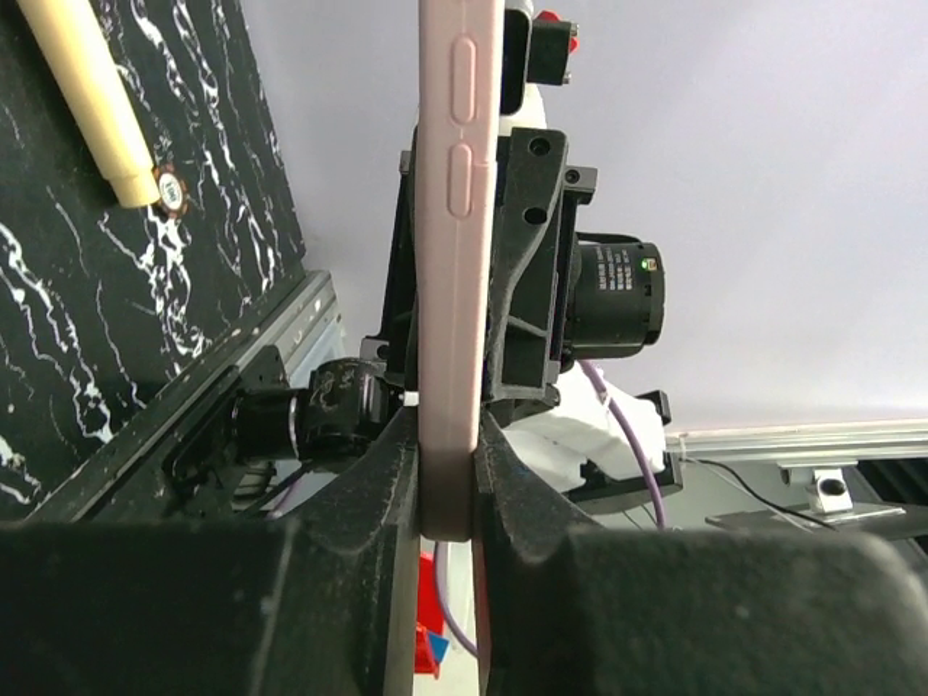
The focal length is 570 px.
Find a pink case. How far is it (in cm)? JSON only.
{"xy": [458, 29], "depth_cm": 8.0}
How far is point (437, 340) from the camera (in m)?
0.102
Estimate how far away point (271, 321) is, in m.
0.587
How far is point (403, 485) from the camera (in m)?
0.093
